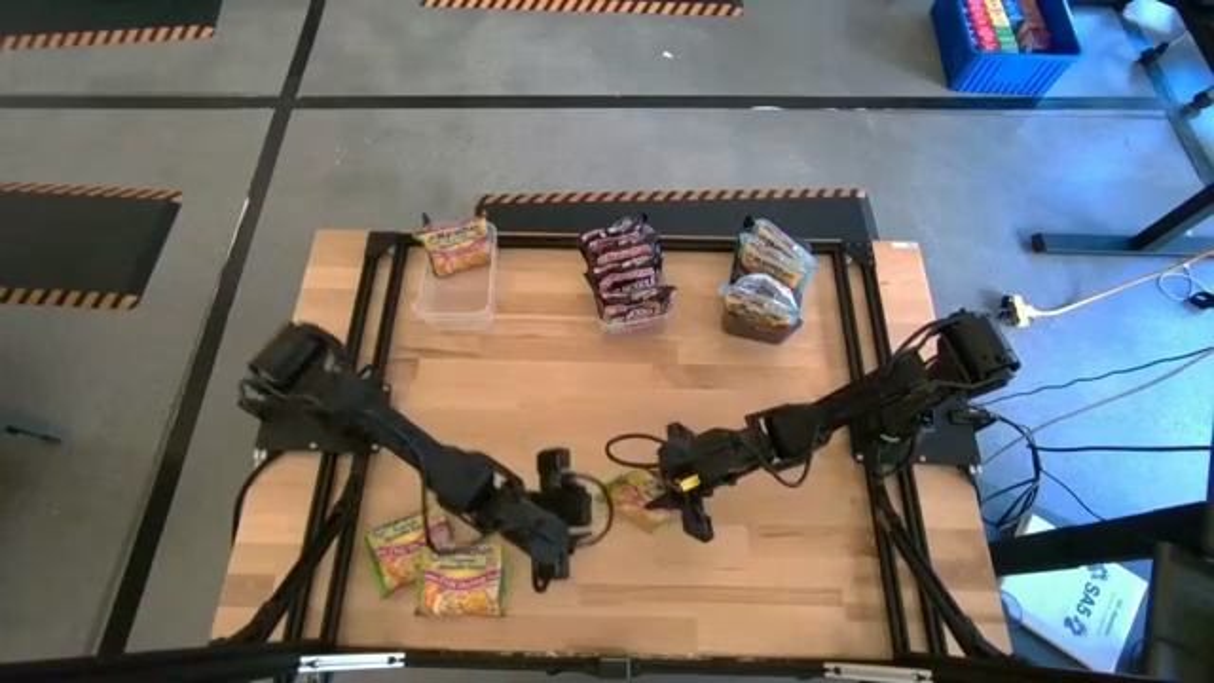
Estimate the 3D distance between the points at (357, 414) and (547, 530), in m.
0.26
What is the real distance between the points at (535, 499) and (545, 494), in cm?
1.7
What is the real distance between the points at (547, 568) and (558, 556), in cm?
2.3
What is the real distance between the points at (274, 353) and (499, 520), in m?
0.32
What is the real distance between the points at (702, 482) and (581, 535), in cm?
19.3
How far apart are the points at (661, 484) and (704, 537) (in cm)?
12.0
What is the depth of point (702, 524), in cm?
83.2
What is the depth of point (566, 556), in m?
0.82
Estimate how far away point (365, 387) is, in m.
0.67
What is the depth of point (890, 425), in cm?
92.1
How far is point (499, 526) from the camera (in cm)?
74.2
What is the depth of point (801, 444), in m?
0.79
